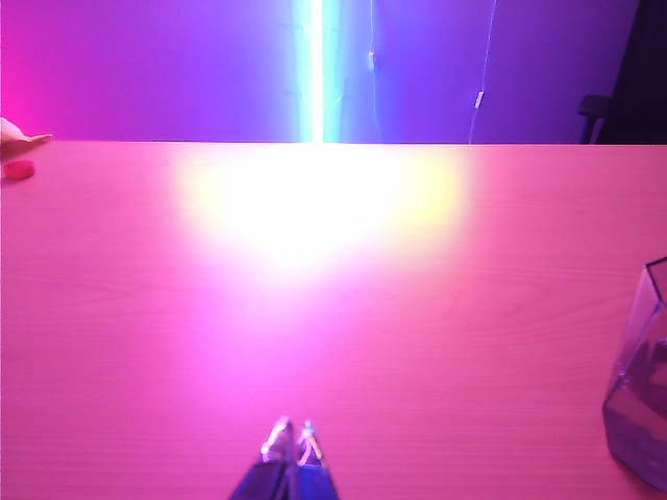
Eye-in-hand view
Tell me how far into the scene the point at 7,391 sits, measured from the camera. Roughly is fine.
0.3 meters
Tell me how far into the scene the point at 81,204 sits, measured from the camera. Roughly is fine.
0.5 meters
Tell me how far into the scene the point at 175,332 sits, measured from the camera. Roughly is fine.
0.3 meters
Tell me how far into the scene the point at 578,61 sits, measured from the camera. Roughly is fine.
1.8 meters
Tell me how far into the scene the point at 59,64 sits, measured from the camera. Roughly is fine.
1.7 meters
